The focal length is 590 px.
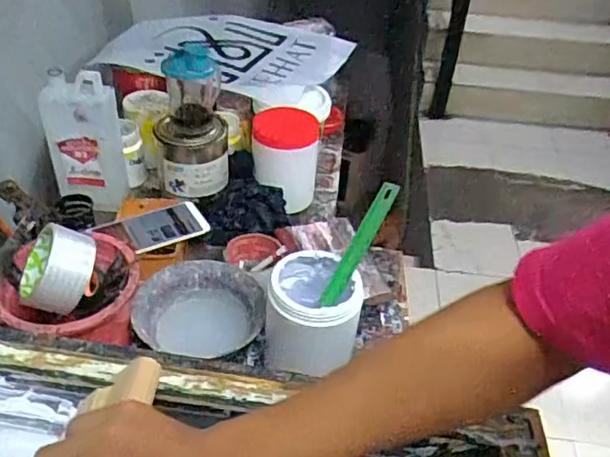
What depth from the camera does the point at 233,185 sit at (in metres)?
0.908

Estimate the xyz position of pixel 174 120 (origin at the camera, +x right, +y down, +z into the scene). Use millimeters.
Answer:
(-189, -156, 847)

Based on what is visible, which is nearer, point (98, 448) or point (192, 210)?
point (98, 448)

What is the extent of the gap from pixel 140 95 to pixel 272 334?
1.648 ft

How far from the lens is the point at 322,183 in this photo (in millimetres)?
1037

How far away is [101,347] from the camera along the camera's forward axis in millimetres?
524

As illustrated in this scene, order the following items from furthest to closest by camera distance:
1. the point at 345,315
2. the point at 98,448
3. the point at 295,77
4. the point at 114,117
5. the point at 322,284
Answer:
1. the point at 295,77
2. the point at 114,117
3. the point at 322,284
4. the point at 345,315
5. the point at 98,448

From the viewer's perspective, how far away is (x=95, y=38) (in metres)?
1.200

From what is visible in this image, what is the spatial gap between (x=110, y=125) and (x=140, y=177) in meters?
0.113

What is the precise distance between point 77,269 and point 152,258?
0.145 m

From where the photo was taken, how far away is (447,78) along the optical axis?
2544 millimetres

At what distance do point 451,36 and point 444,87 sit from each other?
0.209m

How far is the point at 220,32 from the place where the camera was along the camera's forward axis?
1.139 meters

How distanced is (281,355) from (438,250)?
151.4 centimetres

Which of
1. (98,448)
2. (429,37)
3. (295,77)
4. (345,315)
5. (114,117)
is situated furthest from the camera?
(429,37)

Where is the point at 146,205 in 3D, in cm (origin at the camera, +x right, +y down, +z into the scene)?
(-23.3, -3.4, 85.7)

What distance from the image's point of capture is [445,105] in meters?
2.644

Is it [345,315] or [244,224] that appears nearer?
[345,315]

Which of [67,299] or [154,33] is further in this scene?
[154,33]

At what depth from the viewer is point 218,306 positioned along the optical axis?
0.748 m

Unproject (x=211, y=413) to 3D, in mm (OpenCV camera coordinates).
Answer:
(-72, 142, 449)

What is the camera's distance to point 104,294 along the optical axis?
2.119 feet

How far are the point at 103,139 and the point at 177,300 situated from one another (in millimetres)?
306
